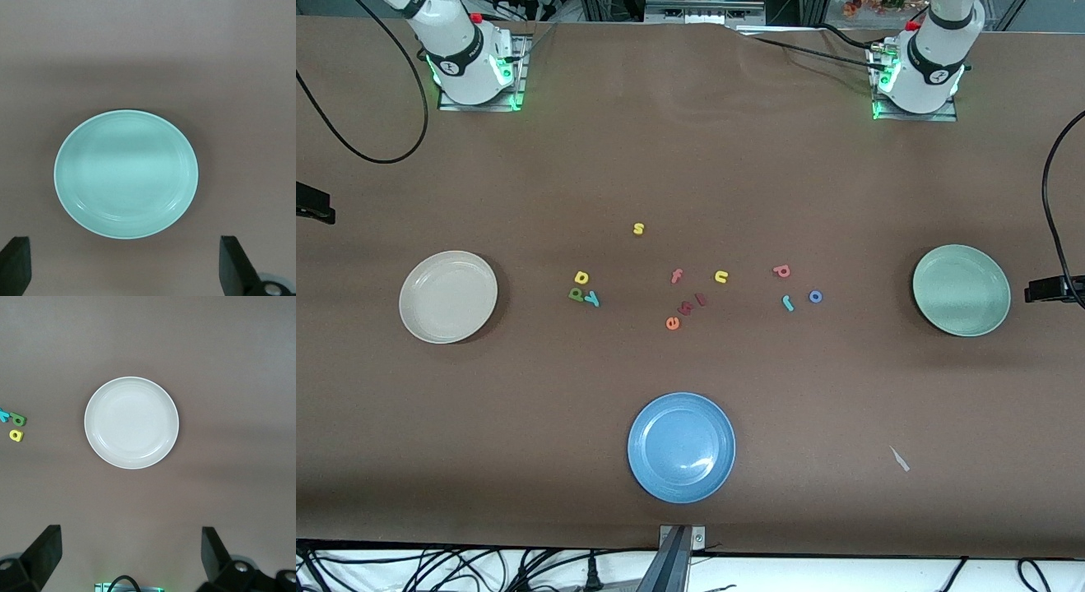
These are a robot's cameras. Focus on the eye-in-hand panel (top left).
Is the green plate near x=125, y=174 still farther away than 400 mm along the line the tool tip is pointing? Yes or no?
No.
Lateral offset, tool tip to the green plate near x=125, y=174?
Left: 19 mm.
